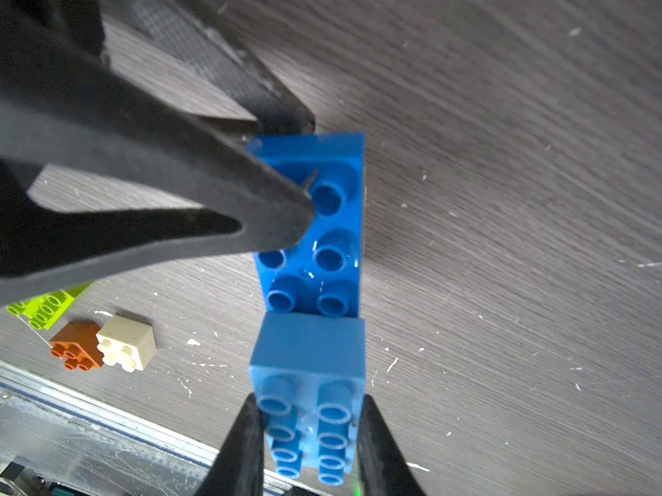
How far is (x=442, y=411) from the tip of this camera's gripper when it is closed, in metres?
0.15

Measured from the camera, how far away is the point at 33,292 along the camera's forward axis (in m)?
0.06

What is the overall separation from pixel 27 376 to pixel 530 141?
50.9 cm

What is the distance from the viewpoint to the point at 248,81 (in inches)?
2.75

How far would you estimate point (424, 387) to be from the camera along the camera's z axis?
0.20 metres

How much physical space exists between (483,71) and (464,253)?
7.1 cm

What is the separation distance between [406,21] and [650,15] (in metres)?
0.07

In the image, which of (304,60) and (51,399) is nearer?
(304,60)

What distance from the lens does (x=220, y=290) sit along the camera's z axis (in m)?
0.18

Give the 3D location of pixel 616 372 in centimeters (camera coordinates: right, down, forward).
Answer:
(15.9, 6.5, 15.8)

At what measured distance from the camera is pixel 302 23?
9.6 cm

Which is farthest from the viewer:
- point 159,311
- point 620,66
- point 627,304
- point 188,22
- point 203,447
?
point 203,447

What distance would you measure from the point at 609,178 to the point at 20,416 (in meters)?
0.67

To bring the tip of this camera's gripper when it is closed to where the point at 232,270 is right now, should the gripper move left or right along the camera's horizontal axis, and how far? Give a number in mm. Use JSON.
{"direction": "left", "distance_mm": 62}

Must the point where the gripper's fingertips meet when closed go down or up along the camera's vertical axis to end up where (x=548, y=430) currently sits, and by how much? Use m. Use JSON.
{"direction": "down", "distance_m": 0.068}

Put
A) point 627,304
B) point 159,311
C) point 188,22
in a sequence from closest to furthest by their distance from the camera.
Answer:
1. point 188,22
2. point 627,304
3. point 159,311

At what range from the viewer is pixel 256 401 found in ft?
0.24

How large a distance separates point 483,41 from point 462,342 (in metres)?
0.14

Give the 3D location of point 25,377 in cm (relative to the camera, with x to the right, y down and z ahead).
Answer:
(-35.7, 14.1, 31.5)

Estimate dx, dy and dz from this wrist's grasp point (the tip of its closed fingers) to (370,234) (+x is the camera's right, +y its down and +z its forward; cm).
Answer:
(1.6, -5.7, 4.2)

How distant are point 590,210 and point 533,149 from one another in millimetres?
36

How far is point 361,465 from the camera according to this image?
74 mm

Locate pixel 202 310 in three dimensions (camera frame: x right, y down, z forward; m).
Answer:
(-0.090, 0.041, 0.191)

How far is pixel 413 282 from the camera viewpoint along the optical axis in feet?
0.49

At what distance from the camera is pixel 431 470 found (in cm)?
26.3

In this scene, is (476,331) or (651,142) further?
(476,331)

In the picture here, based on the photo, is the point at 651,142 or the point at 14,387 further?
the point at 14,387
